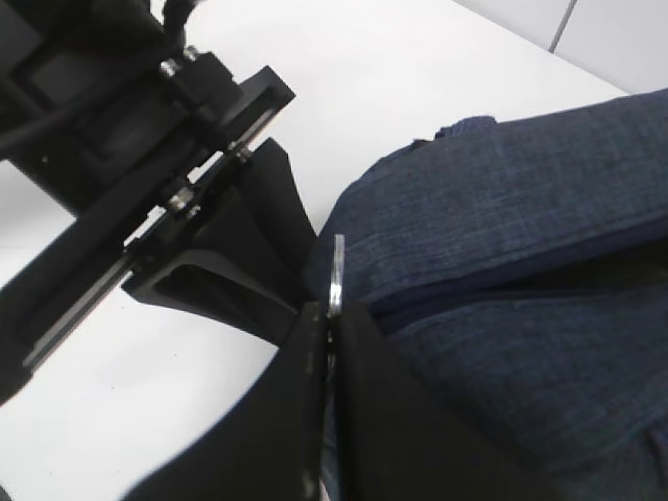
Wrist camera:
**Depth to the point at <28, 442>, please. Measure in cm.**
Approx. 28.7 cm.

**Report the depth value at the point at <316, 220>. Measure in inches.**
Approx. 15.6 in.

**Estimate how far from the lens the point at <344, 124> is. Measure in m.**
Approx. 0.470 m.

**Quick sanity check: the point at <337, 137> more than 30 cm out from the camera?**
Yes.

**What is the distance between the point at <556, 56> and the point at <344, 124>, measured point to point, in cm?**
Approx. 25.8 cm.

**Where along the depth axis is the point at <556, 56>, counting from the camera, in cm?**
Approx. 55.3 cm.

